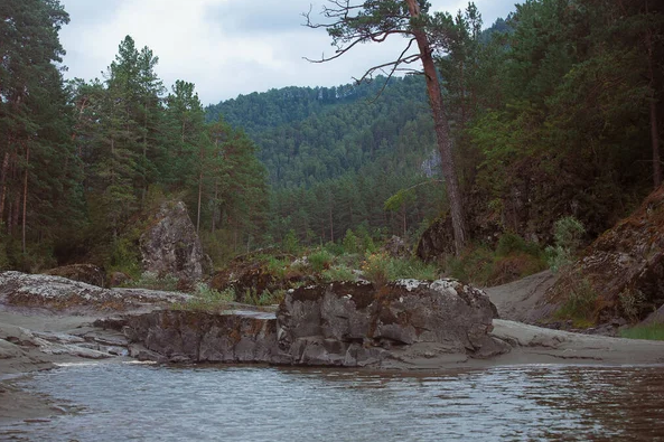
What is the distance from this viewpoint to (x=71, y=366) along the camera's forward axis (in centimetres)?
1178

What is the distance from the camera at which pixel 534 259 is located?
974 inches

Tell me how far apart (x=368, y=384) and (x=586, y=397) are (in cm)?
332

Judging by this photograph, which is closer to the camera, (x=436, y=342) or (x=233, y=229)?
(x=436, y=342)

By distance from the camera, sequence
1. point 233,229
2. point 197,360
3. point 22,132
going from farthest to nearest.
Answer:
point 233,229 → point 22,132 → point 197,360

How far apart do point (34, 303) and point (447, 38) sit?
18194mm

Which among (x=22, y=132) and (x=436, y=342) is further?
(x=22, y=132)

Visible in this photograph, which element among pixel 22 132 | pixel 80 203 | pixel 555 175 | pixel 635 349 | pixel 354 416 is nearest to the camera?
pixel 354 416

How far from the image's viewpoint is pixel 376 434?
562 cm

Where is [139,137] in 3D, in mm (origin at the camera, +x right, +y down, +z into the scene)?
(-17169, -7486, 51944)

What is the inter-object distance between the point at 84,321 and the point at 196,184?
141ft

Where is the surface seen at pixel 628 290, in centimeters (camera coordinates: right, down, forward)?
(717, 168, 1412)

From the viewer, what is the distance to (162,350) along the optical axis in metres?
13.6

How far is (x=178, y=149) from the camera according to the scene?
61.9m

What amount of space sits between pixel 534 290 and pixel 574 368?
10.1 m

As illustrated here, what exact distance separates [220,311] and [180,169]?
48.6 m

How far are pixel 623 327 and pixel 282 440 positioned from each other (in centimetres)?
1108

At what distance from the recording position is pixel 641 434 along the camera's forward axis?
16.5 feet

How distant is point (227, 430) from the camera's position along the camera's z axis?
609cm

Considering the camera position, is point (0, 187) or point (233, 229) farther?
point (233, 229)

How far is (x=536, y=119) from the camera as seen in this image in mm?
26741

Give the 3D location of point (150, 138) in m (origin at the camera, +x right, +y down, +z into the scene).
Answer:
(-17.22, -7.87, 55.32)

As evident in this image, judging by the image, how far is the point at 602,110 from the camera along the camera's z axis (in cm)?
1927
